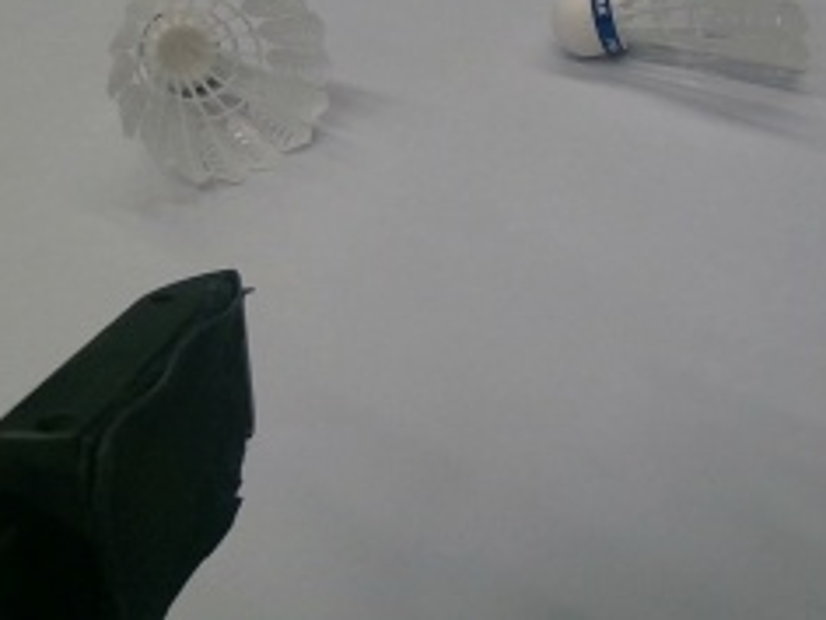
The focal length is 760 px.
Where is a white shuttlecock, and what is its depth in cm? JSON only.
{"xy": [218, 85], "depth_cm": 22.0}
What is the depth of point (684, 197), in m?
0.207
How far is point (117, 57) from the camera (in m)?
0.209
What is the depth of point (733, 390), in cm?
16.5
